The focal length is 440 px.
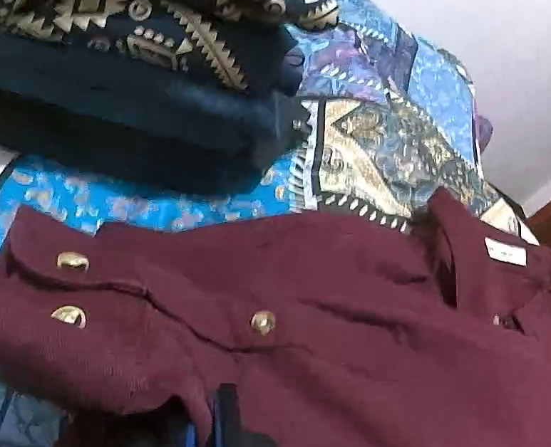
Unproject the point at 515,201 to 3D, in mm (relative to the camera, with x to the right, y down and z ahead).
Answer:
(1378, -173, 2254)

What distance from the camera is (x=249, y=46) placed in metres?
0.243

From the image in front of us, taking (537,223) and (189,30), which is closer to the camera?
(189,30)

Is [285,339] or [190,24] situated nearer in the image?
[285,339]

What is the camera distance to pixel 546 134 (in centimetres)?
186.8

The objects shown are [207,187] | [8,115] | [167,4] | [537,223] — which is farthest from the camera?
[537,223]

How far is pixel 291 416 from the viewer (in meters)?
0.145

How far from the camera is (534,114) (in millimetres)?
1778

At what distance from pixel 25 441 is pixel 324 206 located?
0.267 m

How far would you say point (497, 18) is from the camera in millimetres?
1420

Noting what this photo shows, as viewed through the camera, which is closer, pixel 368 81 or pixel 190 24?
pixel 190 24

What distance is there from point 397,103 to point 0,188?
0.379m

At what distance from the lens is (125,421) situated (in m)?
0.084

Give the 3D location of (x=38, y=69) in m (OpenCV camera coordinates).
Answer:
(-0.129, -0.093, 0.212)

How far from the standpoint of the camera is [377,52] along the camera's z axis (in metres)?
0.640

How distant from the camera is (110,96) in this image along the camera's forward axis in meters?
0.240

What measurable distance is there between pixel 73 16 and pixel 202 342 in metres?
0.175

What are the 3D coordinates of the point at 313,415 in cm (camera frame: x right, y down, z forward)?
(1.5, 6.7, 14.5)

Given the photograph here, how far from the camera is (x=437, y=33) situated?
58.89 inches

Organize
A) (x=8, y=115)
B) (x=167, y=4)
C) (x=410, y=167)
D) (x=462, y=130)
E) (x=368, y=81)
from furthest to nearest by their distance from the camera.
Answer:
(x=462, y=130) > (x=368, y=81) > (x=410, y=167) > (x=8, y=115) > (x=167, y=4)

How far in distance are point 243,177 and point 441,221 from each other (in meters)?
0.156

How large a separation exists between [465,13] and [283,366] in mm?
1689

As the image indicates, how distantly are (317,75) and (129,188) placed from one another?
23.8 cm
